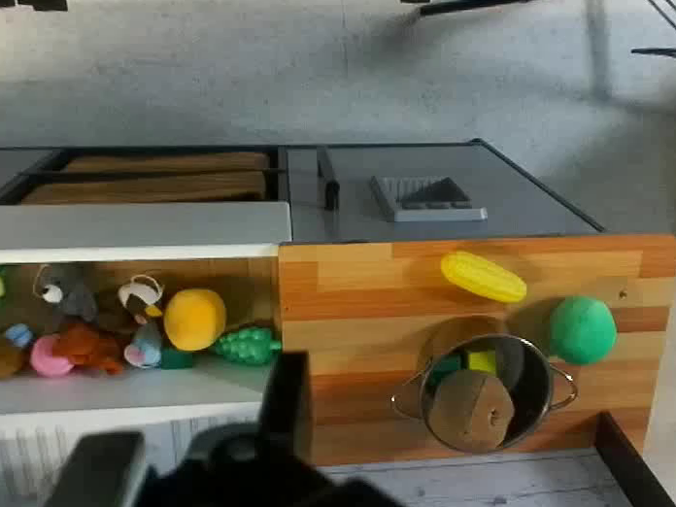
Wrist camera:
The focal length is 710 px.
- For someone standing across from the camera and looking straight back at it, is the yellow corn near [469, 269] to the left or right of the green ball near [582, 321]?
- Right.
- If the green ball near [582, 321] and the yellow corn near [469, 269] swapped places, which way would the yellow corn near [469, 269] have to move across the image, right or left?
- Right.
